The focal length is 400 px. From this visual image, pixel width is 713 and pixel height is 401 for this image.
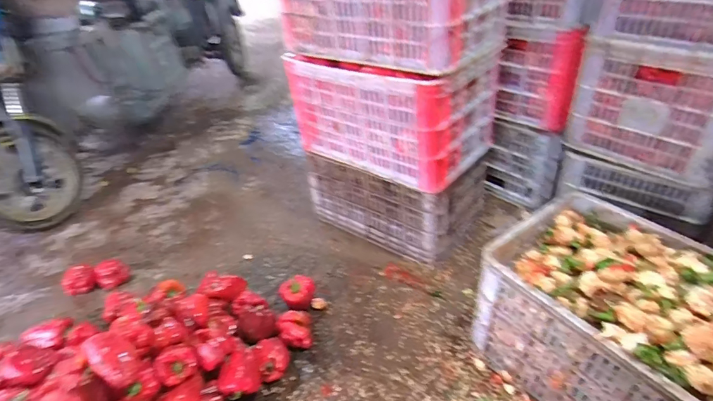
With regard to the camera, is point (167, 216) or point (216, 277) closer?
point (216, 277)

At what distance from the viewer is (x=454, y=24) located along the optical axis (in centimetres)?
78.7

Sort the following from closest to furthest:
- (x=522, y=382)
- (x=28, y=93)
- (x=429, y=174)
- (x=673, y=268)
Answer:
(x=673, y=268), (x=522, y=382), (x=429, y=174), (x=28, y=93)

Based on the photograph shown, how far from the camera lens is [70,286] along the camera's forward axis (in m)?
1.157

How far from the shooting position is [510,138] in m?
1.264

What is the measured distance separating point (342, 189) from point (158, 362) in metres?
0.729

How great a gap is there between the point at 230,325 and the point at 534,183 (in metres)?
1.031

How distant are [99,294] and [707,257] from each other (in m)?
1.496

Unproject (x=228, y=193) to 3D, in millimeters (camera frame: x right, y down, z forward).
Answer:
(-530, -30, 1634)

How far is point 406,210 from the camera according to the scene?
3.754 feet

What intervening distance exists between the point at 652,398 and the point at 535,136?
2.642 ft

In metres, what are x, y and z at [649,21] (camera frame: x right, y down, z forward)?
(0.620, -0.380, 0.837)

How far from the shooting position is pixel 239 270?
123.7 centimetres

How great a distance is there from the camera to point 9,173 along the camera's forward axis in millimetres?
1353

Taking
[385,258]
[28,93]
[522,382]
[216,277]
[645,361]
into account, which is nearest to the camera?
[645,361]

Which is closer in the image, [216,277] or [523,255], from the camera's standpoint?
[523,255]

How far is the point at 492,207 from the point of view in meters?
1.408

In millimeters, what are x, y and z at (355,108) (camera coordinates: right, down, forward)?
(-2, -238, 1021)

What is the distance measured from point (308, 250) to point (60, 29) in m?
1.208

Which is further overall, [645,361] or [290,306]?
[290,306]

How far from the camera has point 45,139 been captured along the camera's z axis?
1.458m

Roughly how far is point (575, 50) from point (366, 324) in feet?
2.822

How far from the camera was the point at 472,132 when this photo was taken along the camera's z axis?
1053mm
